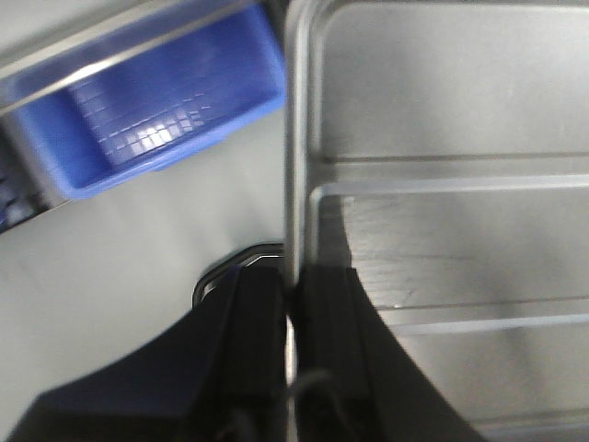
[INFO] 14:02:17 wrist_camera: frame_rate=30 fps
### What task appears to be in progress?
Gripping or moving a grey container

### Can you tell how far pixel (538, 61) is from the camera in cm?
Around 12.7 centimetres.

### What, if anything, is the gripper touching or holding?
The rim of a grey tray or bin

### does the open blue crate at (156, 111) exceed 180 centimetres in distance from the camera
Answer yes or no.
no

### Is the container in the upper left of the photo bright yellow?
No, it is blue.

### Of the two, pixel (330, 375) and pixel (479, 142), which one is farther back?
Pixel (479, 142) is further away.

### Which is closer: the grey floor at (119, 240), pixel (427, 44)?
Pixel (427, 44), by the look of it.

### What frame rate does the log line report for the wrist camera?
30 fps

